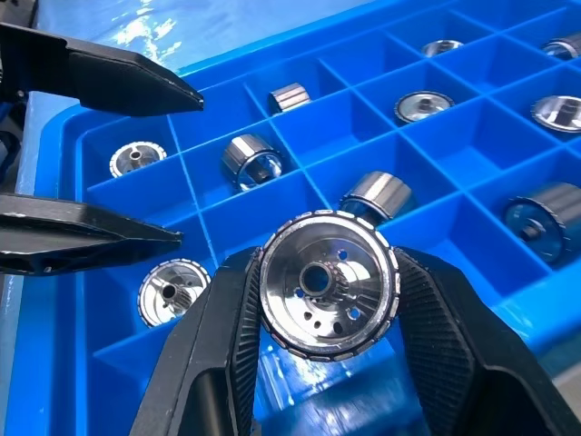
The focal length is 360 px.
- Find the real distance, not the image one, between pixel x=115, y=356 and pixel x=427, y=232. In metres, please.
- Estimated: 0.13 metres.
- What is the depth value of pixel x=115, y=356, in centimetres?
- About 13 centimetres.
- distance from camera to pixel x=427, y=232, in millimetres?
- Pixel x=427, y=232 sits about 161 millimetres away.
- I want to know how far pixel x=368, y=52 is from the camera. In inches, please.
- It's 9 inches away.
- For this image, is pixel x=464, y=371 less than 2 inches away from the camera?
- No
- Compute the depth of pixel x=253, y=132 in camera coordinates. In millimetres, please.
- Estimated at 196 millimetres.
